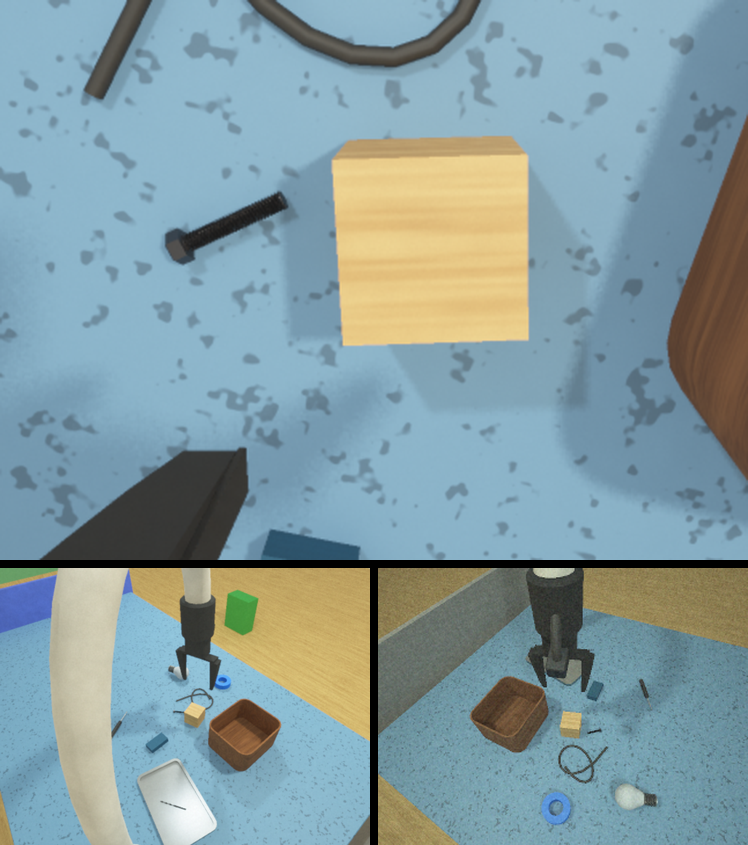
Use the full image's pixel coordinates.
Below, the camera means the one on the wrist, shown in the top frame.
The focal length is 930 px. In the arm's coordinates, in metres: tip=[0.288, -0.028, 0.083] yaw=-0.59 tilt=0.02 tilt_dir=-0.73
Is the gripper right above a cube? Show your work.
Cube: at (431, 241)
Going straight down, the gripper lands at: (477, 269)
Offset right in the picture ≈ -0.012 m
Offset up in the picture ≈ 0.007 m
Picture right, in the arm's axes = (cos(yaw), sin(yaw)) = (cos(-0.59), sin(-0.59)) = (0.831, -0.556)
Picture up, in the arm's axes = (-sin(yaw), cos(yaw)) = (0.556, 0.831)
Move = offset right · picture right + offset up · picture up = -0.012 · (0.831, -0.556) + 0.007 · (0.556, 0.831) = (-0.006, 0.012) m
Target = tip + move = (0.288, -0.028) + (-0.006, 0.012) = (0.282, -0.016) m
Distance to move = √((-0.006)² + 0.012²) = 0.013 m
Lined up (within 0.02 m)? 0.013 < 0.02, so yes
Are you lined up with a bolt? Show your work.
Bolt: at (220, 227)
Going straight down, the gripper lands at: (477, 269)
Offset right in the picture ≈ -0.075 m
Offset up in the picture ≈ 0.002 m
Picture right, in the arm's axes = (cos(yaw), sin(yaw)) = (cos(-0.59), sin(-0.59)) = (0.831, -0.556)
Picture up, in the arm's axes = (-sin(yaw), cos(yaw)) = (0.556, 0.831)
Move = offset right · picture right + offset up · picture up = -0.075 · (0.831, -0.556) + 0.002 · (0.556, 0.831) = (-0.061, 0.043) m
Target = tip + move = (0.288, -0.028) + (-0.061, 0.043) = (0.227, 0.015) m
Distance to move = √((-0.061)² + 0.043²) = 0.075 m
Lined up (within 0.02 m)? 0.075 ≥ 0.02, so no
